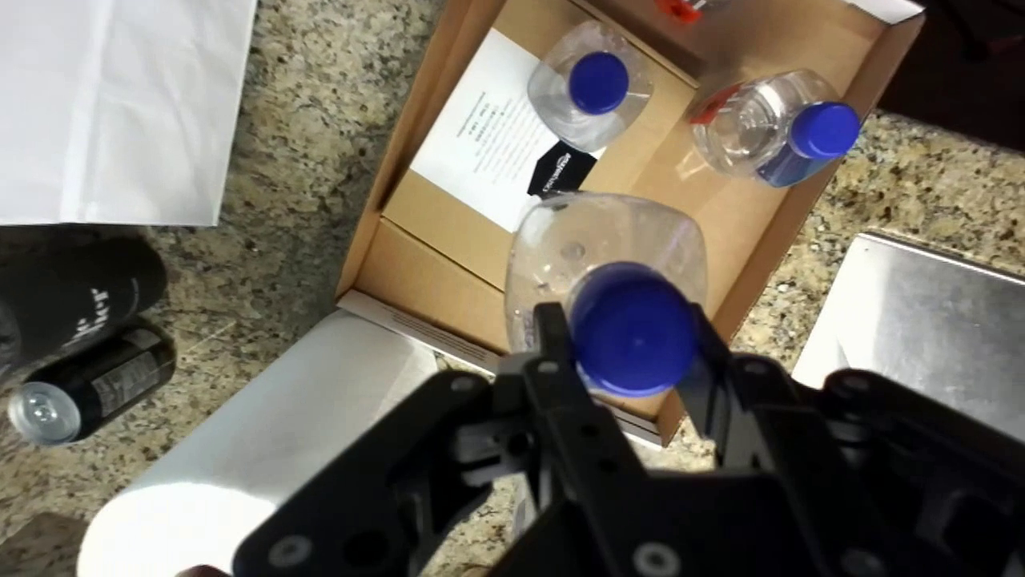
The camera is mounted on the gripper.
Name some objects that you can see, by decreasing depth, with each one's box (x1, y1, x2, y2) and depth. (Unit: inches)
- cardboard box: [338, 0, 923, 443]; 20.4 in
- cardboard box: [384, 0, 694, 289]; 19.8 in
- white paper sheet: [411, 29, 559, 232]; 19.2 in
- black can: [8, 326, 175, 446]; 18.0 in
- black can: [0, 238, 167, 373]; 17.2 in
- white paper bag: [0, 0, 256, 225]; 13.4 in
- paper towel roll: [78, 311, 436, 577]; 11.1 in

